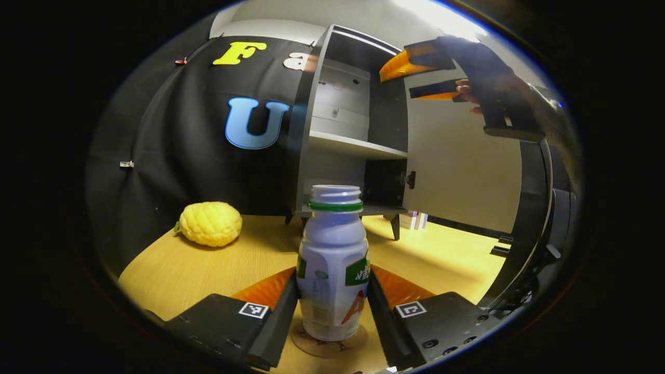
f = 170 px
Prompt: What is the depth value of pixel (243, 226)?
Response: 21.1 inches, roughly.

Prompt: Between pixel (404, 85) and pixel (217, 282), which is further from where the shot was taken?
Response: Pixel (404, 85) is further away.

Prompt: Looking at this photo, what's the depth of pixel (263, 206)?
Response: It's roughly 28.9 inches from the lens.

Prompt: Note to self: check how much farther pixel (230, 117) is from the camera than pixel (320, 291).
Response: Just about 20.2 inches.

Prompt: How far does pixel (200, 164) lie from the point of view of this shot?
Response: Pixel (200, 164) sits about 22.5 inches away.

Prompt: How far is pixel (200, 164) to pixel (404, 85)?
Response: 36.8 inches

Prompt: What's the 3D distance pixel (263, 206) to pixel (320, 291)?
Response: I'd say 28.0 inches.

